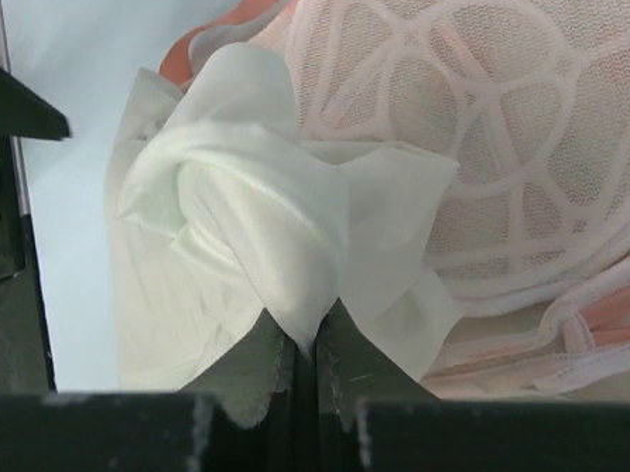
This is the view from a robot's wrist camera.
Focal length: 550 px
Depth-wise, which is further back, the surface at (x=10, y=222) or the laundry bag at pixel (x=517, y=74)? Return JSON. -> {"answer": "surface at (x=10, y=222)"}
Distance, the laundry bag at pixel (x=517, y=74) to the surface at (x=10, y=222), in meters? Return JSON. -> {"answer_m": 0.431}
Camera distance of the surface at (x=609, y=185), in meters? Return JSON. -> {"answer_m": 0.168}
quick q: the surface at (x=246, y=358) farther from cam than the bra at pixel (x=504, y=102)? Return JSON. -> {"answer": false}
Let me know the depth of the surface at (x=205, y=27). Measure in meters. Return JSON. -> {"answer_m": 0.294}
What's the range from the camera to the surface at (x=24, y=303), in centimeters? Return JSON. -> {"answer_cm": 45.5}
